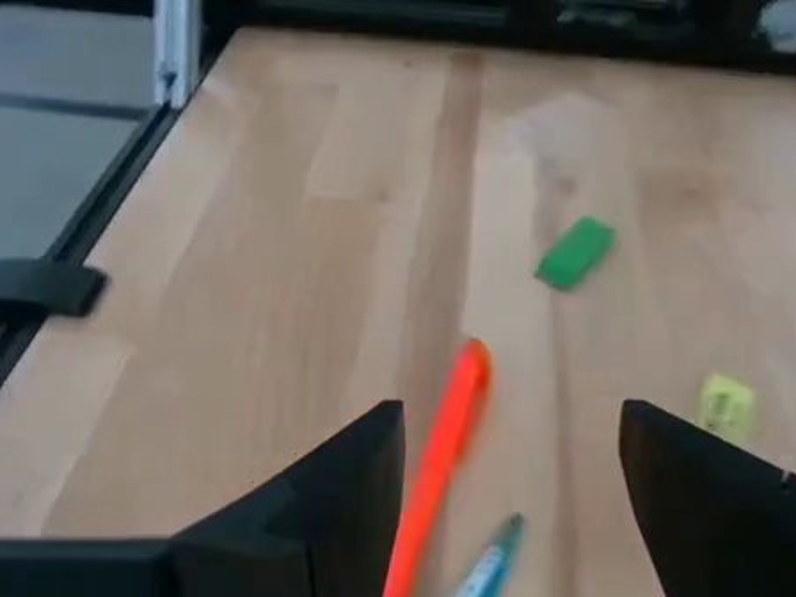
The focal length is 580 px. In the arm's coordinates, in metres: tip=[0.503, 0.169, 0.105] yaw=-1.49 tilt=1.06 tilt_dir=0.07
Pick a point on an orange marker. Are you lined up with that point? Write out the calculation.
Orange marker: pixel (466, 384)
Spot straight below the gripper: (481, 585)
Error right in the picture ≈ -0.004 m
Error up in the picture ≈ 0.076 m
Picture right, in the arm's axes = (cos(yaw), sin(yaw)) = (cos(-1.49), sin(-1.49)) = (0.081, -0.997)
Picture up, in the arm's axes = (-sin(yaw), cos(yaw)) = (0.997, 0.081)
Move = error right × picture right + error up × picture up = -0.004 × (0.081, -0.997) + 0.076 × (0.997, 0.081) = (0.075, 0.010) m
Target = tip + move = (0.503, 0.169) + (0.075, 0.010) = (0.578, 0.179) m
Distance to move = √(0.075² + 0.010²) = 0.076 m
Lined up (within 0.02 m)? 0.076 ≥ 0.02, so no
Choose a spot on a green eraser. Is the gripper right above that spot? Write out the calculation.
Green eraser: pixel (578, 251)
Spot straight below the gripper: (481, 585)
Error right in the picture ≈ 0.053 m
Error up in the picture ≈ 0.159 m
Picture right, in the arm's axes = (cos(yaw), sin(yaw)) = (cos(-1.49), sin(-1.49)) = (0.081, -0.997)
Picture up, in the arm's axes = (-sin(yaw), cos(yaw)) = (0.997, 0.081)
Move = error right × picture right + error up × picture up = 0.053 × (0.081, -0.997) + 0.159 × (0.997, 0.081) = (0.163, -0.040) m
Target = tip + move = (0.503, 0.169) + (0.163, -0.040) = (0.666, 0.129) m
Distance to move = √(0.163² + (-0.040)²) = 0.168 m
Lined up (within 0.02 m)? 0.168 ≥ 0.02, so no
